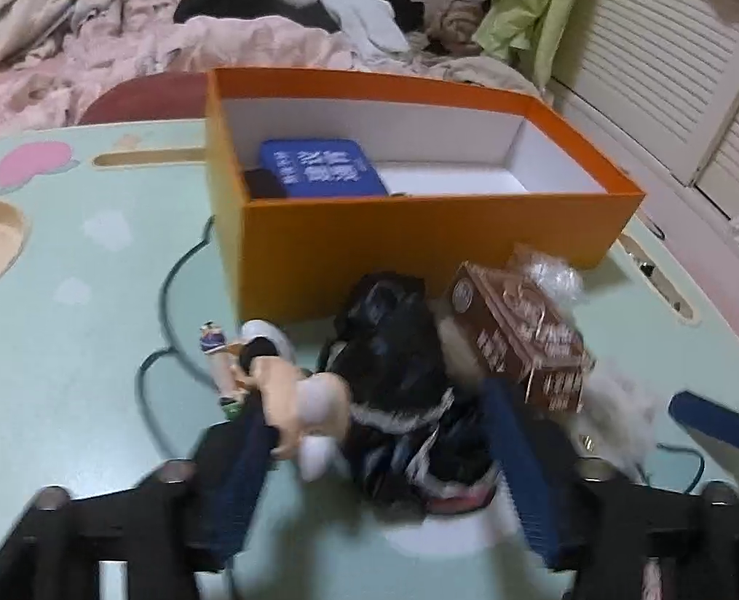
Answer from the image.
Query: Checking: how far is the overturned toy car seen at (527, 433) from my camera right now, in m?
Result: not in view
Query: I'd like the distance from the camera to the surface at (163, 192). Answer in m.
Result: 0.231
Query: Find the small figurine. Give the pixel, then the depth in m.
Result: (298, 399), 0.111 m
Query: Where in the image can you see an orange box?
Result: (421, 224)
